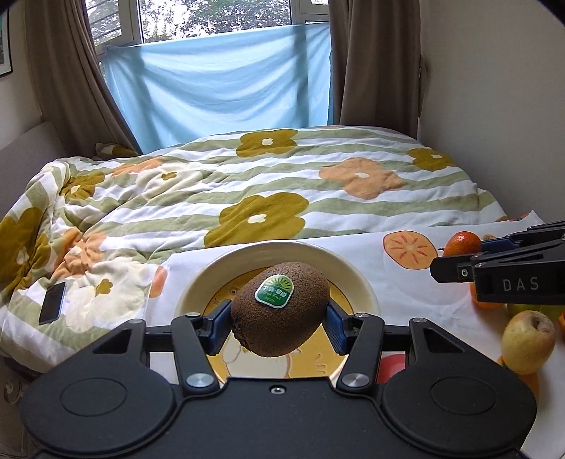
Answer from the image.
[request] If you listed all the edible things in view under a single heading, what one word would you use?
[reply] Produce
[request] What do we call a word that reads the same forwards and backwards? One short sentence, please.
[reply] It is called a palindrome.
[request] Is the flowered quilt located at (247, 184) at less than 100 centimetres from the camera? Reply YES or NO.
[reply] YES
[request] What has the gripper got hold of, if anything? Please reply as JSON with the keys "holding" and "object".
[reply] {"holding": true, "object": "brown kiwi with a green sticker"}
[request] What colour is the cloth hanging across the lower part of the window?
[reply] Light blue
